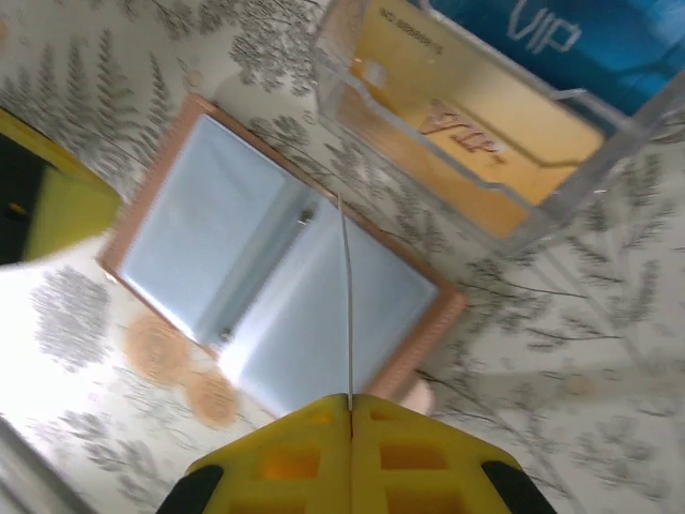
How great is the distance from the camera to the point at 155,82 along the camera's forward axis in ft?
0.676

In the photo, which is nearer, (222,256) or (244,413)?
(222,256)

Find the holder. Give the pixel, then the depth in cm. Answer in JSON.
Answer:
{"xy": [214, 246], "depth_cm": 19.4}

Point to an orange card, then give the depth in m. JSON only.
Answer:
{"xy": [471, 138], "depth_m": 0.142}

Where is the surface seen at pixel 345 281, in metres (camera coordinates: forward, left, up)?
(0.184, 0.000, -0.011)

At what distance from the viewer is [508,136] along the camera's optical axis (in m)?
0.133

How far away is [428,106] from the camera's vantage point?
0.474 ft

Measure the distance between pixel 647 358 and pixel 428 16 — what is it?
154 millimetres

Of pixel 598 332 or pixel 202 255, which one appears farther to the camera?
pixel 202 255

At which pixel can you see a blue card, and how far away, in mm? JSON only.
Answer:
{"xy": [557, 32], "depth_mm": 122}

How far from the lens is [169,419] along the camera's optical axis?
22.7 cm

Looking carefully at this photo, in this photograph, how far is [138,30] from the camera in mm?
205

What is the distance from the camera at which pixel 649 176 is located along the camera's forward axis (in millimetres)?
158

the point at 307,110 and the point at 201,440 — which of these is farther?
the point at 201,440

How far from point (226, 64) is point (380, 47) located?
3.52 inches

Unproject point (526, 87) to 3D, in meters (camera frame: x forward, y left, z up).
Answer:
(0.124, -0.054, 0.051)

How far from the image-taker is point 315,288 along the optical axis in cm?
18.6

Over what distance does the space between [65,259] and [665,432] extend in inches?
11.88

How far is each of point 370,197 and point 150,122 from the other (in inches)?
4.71

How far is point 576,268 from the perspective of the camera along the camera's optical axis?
168 mm
